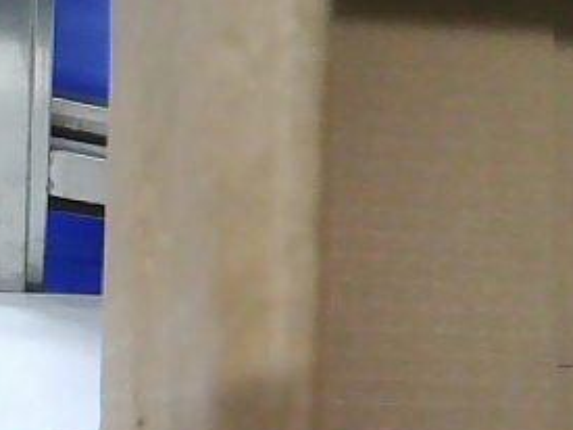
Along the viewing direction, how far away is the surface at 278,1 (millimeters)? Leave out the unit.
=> 90
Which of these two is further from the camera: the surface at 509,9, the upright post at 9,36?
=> upright post at 9,36
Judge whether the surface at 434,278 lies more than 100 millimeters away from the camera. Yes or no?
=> Yes
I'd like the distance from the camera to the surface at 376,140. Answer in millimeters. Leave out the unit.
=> 340
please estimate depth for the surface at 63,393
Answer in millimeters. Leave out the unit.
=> 743
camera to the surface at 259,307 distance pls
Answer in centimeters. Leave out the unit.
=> 8.5
